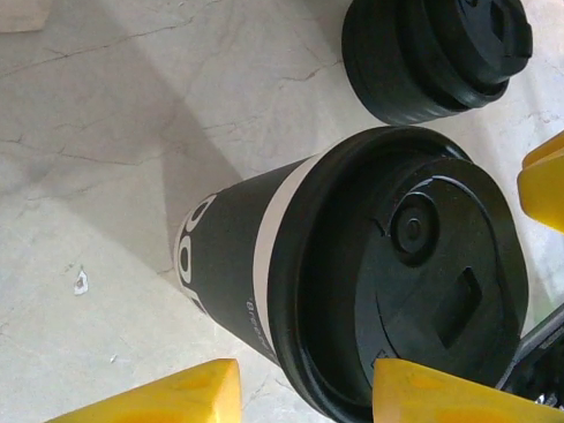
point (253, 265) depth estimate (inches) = 4.9
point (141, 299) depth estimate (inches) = 7.9
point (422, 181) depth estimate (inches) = 4.4
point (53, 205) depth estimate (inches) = 7.2
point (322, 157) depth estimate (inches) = 4.8
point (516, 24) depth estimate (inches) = 9.8
